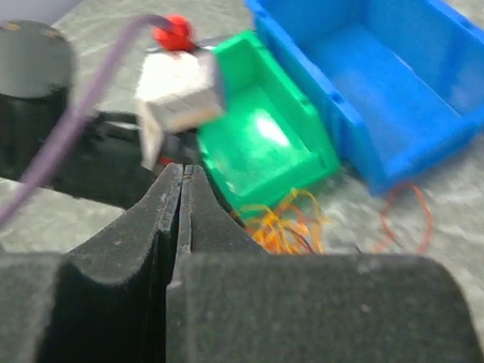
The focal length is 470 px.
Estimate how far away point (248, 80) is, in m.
0.580
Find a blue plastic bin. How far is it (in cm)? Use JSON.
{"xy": [392, 63], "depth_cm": 55.1}
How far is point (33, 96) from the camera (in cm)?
24.5
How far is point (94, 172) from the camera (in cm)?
30.9
